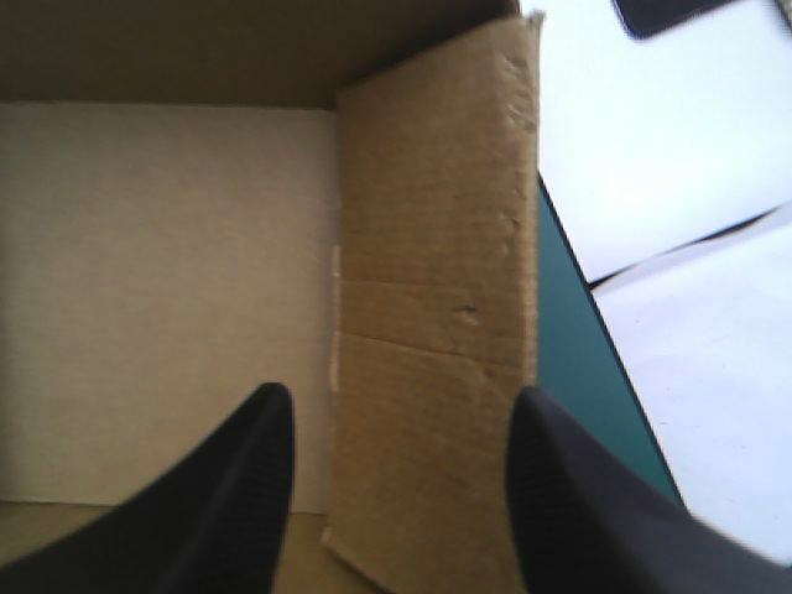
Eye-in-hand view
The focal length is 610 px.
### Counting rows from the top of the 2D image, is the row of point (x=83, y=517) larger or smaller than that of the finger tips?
larger

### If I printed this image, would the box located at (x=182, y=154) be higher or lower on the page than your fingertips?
higher

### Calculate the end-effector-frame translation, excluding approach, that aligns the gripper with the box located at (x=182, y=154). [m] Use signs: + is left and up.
0.100, 0.022

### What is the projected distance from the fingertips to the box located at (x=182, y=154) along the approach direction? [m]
0.181

